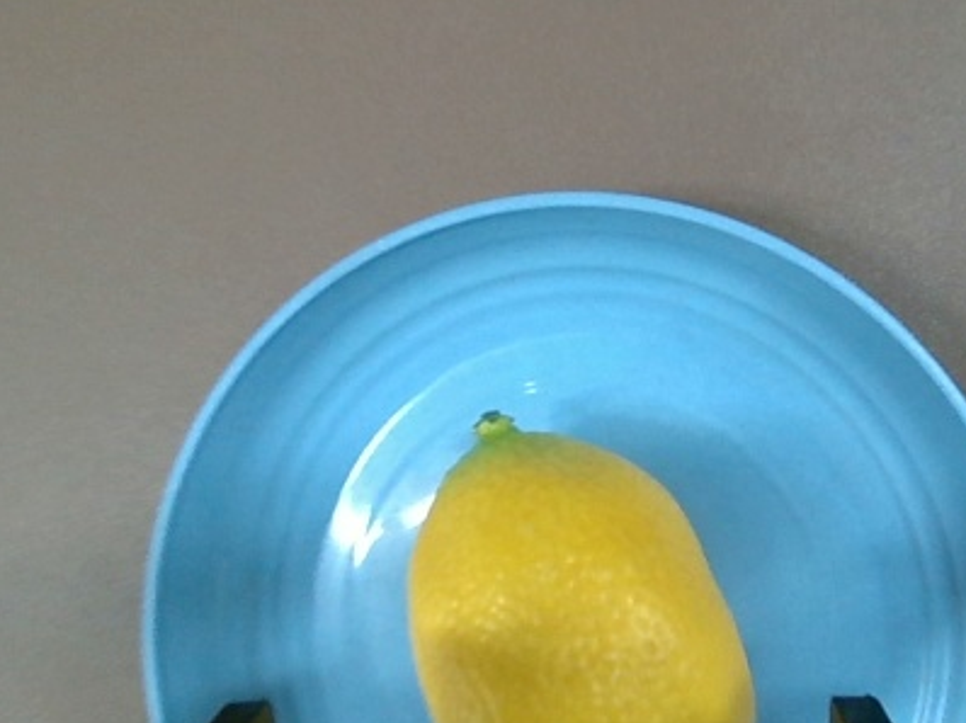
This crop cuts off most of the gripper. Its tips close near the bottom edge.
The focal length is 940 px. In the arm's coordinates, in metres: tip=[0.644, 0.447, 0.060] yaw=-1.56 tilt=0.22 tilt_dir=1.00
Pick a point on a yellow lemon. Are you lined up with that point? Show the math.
Yellow lemon: pixel (576, 649)
Going straight down, the gripper lands at: (555, 711)
Error right in the image ≈ 0.007 m
Error up in the image ≈ 0.015 m
Image right, in the arm's axes = (cos(yaw), sin(yaw)) = (cos(-1.56), sin(-1.56)) = (0.011, -1.000)
Image up, in the arm's axes = (-sin(yaw), cos(yaw)) = (1.000, 0.011)
Move = error right * image right + error up * image up = 0.007 * (0.011, -1.000) + 0.015 * (1.000, 0.011) = (0.015, -0.007) m
Goal = tip + move = (0.644, 0.447) + (0.015, -0.007) = (0.659, 0.440) m
Length of the move = sqrt(0.015^2 + (-0.007)^2) = 0.017 m
Lined up (within 0.02 m)? 0.017 < 0.02, so yes
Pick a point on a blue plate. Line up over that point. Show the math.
Blue plate: pixel (904, 488)
Going straight down, the gripper lands at: (555, 711)
Error right in the image ≈ 0.063 m
Error up in the image ≈ 0.034 m
Image right, in the arm's axes = (cos(yaw), sin(yaw)) = (cos(-1.56), sin(-1.56)) = (0.011, -1.000)
Image up, in the arm's axes = (-sin(yaw), cos(yaw)) = (1.000, 0.011)
Move = error right * image right + error up * image up = 0.063 * (0.011, -1.000) + 0.034 * (1.000, 0.011) = (0.035, -0.063) m
Goal = tip + move = (0.644, 0.447) + (0.035, -0.063) = (0.679, 0.384) m
Length of the move = sqrt(0.035^2 + (-0.063)^2) = 0.072 m
Lined up to begin with (within 0.02 m)? 0.072 >= 0.02, so no
